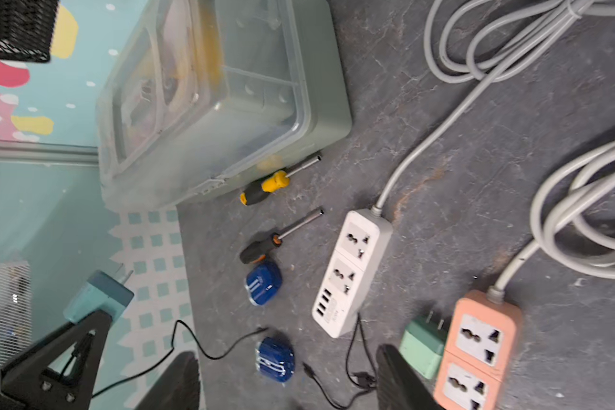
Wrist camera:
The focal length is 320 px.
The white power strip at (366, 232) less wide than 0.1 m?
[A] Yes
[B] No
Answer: A
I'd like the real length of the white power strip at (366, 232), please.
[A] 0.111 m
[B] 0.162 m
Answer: B
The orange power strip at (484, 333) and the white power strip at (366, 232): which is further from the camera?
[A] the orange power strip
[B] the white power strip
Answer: B
